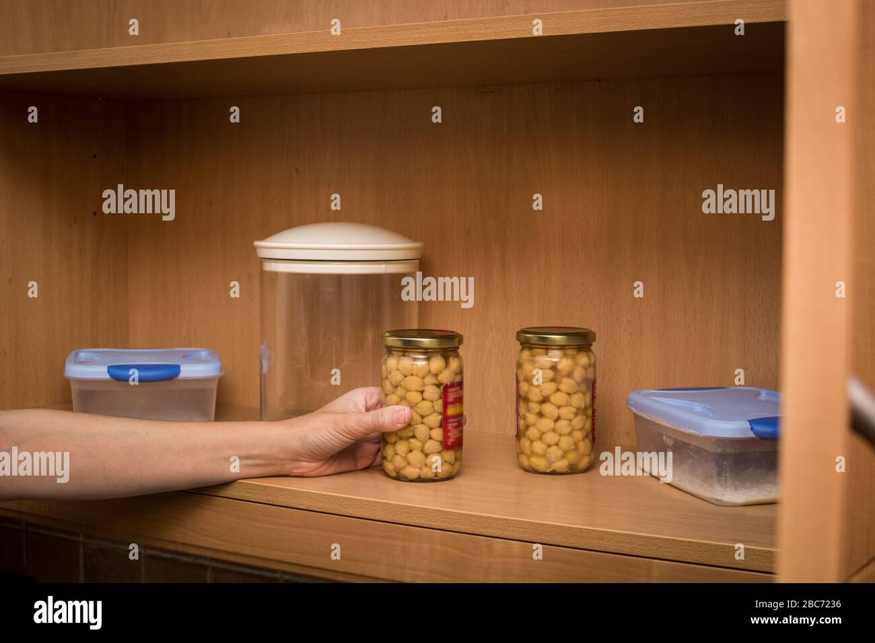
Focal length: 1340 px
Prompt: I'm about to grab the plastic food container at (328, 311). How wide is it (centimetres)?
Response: 17 cm.

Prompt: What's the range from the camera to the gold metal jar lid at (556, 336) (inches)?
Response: 48 in.

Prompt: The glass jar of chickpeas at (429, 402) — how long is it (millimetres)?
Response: 139 mm.

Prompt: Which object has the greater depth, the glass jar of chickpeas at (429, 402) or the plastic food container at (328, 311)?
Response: The plastic food container.

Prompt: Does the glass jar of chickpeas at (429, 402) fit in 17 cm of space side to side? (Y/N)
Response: Y.

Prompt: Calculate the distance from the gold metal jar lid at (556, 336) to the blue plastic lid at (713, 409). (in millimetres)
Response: 156 mm.

